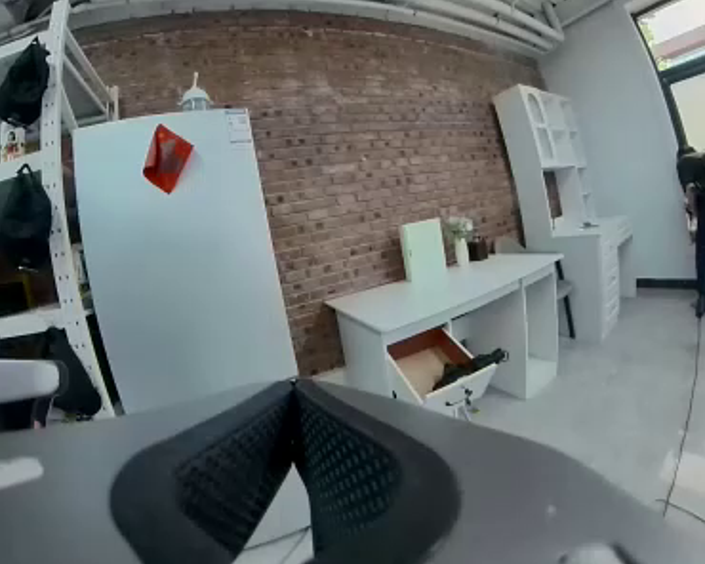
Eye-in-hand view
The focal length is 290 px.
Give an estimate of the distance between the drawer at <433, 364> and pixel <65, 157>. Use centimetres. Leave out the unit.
188.7
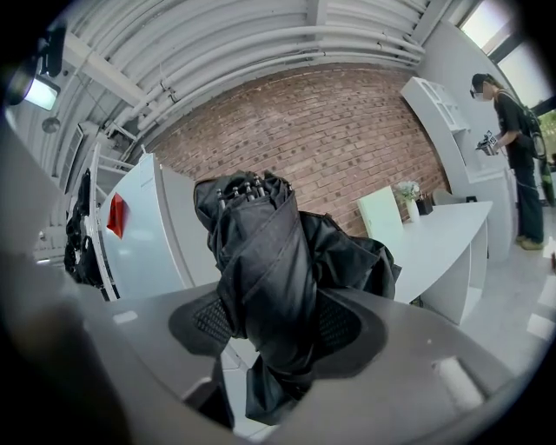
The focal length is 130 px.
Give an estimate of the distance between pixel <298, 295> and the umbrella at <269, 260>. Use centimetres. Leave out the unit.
3.1
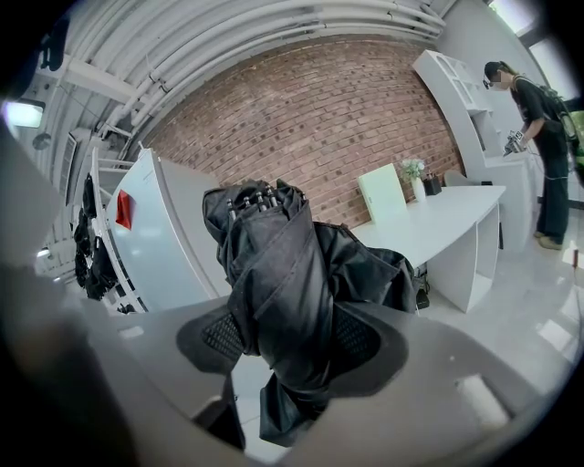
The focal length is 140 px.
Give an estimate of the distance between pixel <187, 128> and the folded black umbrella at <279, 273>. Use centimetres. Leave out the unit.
157.0
